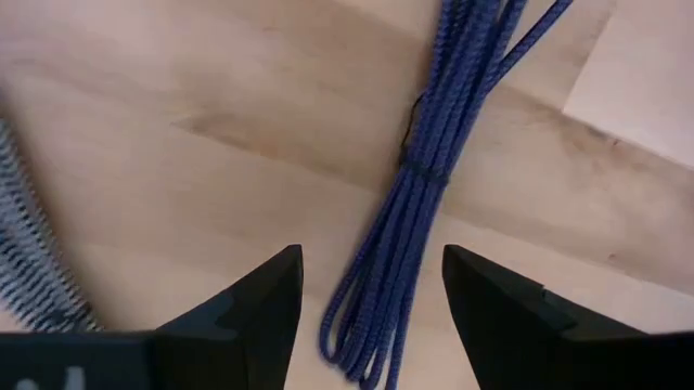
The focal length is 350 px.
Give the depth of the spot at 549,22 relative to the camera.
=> 4.2 in.
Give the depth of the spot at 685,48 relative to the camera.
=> 4.5 in.
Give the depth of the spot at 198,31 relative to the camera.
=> 4.0 in.
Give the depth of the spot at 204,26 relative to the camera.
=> 3.9 in.
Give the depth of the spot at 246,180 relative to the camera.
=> 4.5 in.
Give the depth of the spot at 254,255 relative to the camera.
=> 4.9 in.
